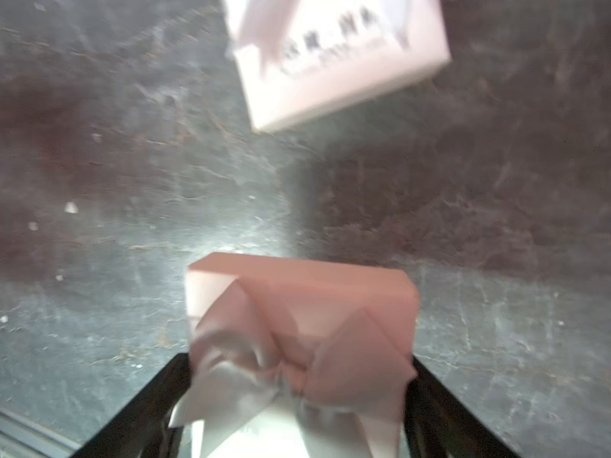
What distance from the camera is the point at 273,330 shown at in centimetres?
8.0

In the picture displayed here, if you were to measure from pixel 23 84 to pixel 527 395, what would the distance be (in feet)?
1.175

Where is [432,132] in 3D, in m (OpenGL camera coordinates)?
(0.059, 0.042, -0.124)

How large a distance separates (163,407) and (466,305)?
0.466 ft

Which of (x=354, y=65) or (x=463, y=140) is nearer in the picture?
(x=354, y=65)

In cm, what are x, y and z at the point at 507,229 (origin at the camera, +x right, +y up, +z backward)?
(9.4, 0.0, -12.8)

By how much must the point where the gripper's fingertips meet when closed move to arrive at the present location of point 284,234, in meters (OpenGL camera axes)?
(-0.007, 0.046, -0.055)

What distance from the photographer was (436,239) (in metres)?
0.135

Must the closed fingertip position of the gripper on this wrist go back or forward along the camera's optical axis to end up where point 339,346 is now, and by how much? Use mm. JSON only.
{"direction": "back", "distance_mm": 21}

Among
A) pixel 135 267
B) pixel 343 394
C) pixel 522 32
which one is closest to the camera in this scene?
pixel 343 394

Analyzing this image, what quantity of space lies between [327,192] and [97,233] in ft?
0.563

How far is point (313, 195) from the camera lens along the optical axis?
0.142 m

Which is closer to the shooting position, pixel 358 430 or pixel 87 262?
pixel 358 430

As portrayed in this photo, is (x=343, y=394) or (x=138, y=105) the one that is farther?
(x=138, y=105)

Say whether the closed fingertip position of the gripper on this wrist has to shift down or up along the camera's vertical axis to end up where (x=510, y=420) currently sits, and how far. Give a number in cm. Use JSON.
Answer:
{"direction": "down", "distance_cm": 4.9}

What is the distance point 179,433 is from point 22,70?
235 mm

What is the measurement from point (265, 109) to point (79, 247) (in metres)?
0.189

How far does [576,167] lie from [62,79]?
0.285m

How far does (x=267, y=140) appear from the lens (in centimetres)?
14.0

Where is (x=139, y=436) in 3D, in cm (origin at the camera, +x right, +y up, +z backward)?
(-4.4, -5.1, -6.6)

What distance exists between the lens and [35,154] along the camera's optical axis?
174 mm

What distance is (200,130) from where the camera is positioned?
0.479 ft

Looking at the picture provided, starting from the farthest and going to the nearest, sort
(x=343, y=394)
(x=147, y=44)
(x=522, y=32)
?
1. (x=147, y=44)
2. (x=522, y=32)
3. (x=343, y=394)

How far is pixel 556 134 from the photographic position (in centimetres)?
11.6

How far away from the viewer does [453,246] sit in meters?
0.134

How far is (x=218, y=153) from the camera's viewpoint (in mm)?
147

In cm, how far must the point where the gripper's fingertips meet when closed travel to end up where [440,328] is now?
9.3
